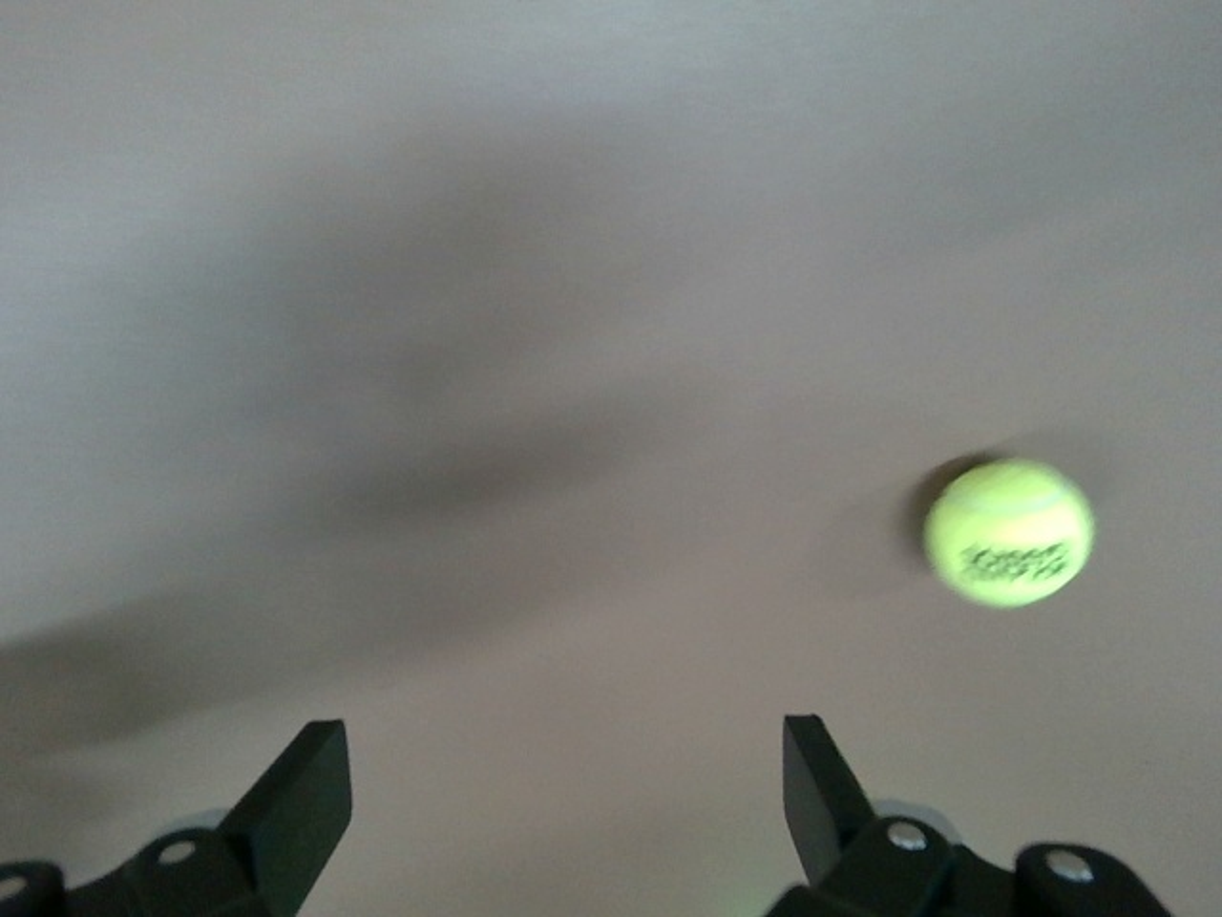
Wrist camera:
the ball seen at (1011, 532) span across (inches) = 3
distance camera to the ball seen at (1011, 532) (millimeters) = 338
